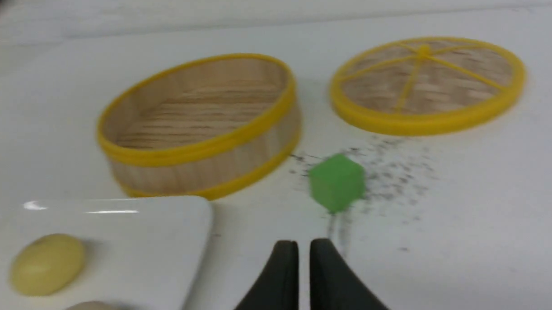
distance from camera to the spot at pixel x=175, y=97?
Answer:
The spot at pixel x=175, y=97 is at a depth of 55.9cm.
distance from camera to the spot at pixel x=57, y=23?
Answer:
The spot at pixel x=57, y=23 is at a depth of 105.4cm.
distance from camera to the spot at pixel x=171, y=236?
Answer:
The spot at pixel x=171, y=236 is at a depth of 36.7cm.
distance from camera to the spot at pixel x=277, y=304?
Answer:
The spot at pixel x=277, y=304 is at a depth of 8.1cm.
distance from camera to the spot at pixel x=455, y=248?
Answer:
The spot at pixel x=455, y=248 is at a depth of 30.0cm.
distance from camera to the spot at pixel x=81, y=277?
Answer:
The spot at pixel x=81, y=277 is at a depth of 35.6cm.
